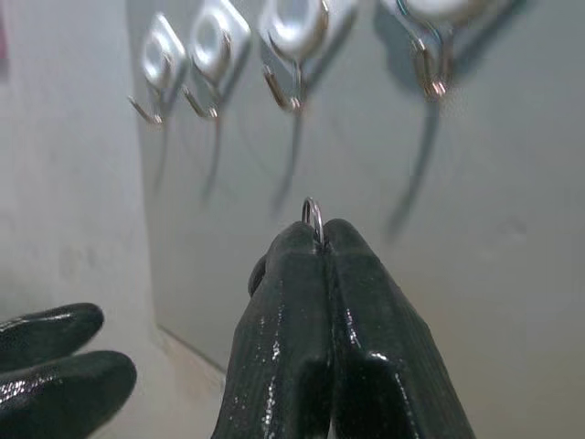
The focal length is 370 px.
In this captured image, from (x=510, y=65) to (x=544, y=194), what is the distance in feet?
0.127

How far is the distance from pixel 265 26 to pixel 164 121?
11.9cm

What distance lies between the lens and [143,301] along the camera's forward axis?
0.345 m

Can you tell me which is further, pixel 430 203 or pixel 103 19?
pixel 103 19

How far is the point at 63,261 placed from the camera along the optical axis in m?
0.537

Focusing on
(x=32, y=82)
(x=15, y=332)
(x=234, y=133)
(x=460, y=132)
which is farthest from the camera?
(x=32, y=82)

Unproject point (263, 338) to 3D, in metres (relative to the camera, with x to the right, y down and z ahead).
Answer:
(-0.005, 0.020, 0.058)

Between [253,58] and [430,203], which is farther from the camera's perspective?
[253,58]

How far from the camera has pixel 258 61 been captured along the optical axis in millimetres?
181

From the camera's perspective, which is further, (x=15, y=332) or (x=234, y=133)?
(x=234, y=133)

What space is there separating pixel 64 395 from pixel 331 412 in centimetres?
9.1

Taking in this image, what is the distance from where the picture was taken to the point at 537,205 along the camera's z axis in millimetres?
108

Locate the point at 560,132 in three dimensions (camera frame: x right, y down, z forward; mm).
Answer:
(74, -23, 102)

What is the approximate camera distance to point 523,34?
0.341ft

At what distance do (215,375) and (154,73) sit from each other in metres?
0.216

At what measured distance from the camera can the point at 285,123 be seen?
6.87 inches

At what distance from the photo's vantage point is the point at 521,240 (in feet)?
0.369

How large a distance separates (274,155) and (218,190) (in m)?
0.055

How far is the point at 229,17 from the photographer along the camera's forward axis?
185 millimetres

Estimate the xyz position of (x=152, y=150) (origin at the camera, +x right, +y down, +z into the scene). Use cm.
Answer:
(-10.6, -4.8, 27.7)

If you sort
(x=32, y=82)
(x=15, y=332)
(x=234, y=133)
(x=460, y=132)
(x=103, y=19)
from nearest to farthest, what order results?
(x=460, y=132) → (x=15, y=332) → (x=234, y=133) → (x=103, y=19) → (x=32, y=82)

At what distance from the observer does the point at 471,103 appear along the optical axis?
11.6 centimetres

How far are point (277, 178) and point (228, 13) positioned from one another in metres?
0.087
